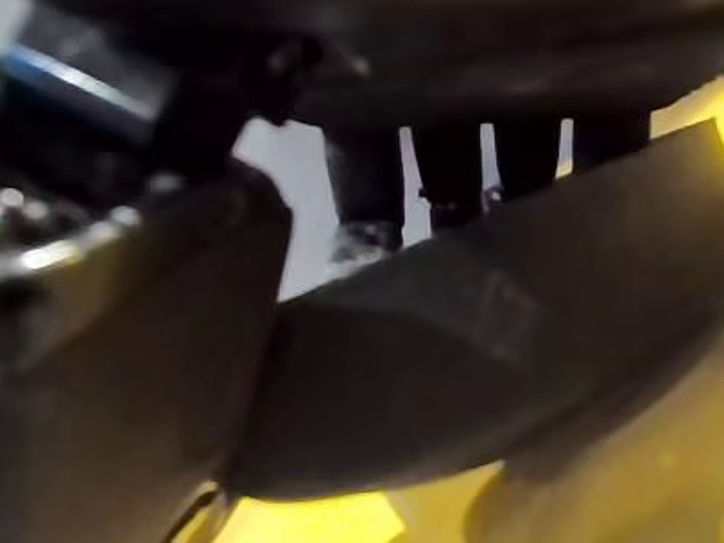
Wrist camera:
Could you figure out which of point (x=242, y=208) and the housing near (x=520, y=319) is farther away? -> the housing near (x=520, y=319)
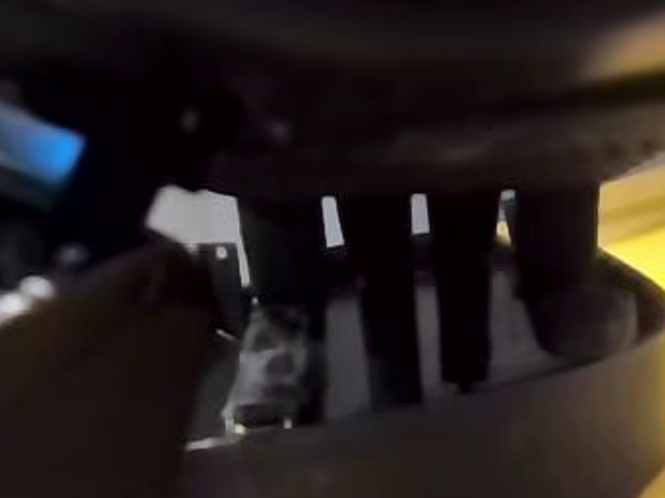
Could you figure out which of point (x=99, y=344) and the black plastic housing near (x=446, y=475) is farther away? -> the black plastic housing near (x=446, y=475)
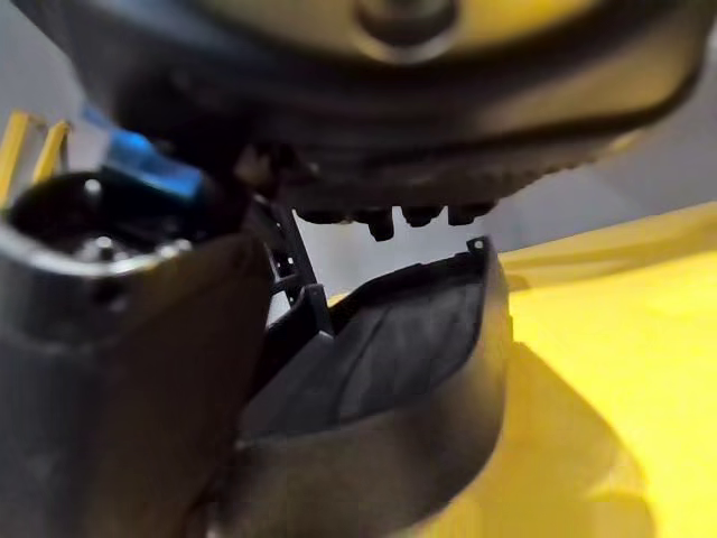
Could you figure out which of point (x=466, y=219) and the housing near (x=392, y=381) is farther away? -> the housing near (x=392, y=381)
